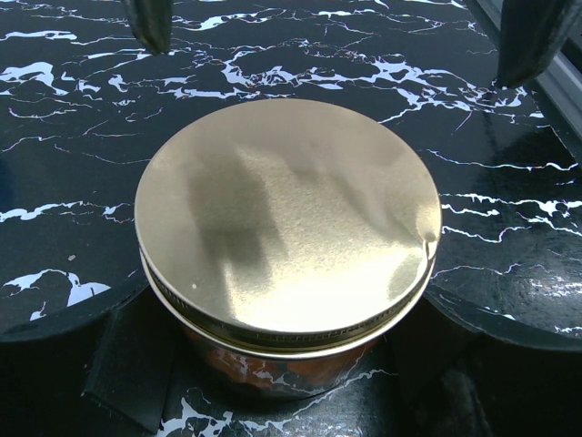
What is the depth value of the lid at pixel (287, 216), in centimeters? About 8.8 centimeters.
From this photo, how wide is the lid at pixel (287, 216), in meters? About 0.076 meters.
